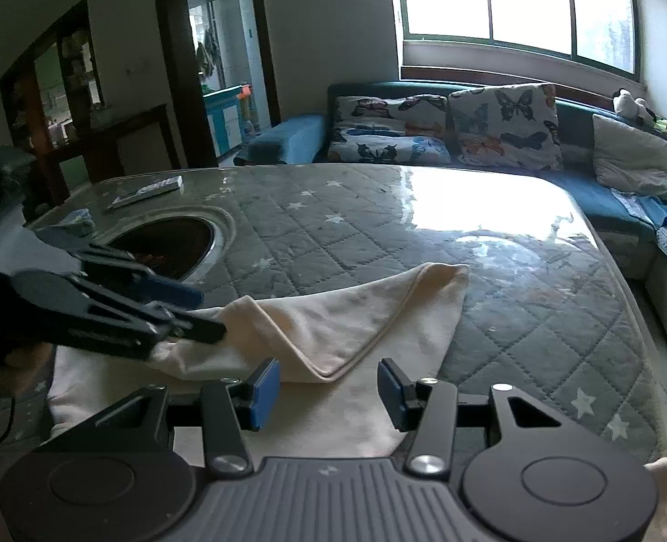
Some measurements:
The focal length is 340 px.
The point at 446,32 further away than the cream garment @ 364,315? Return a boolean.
true

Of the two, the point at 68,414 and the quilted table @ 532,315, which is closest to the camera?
the point at 68,414

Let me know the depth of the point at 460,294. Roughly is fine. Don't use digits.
two hundred ninety-two millimetres

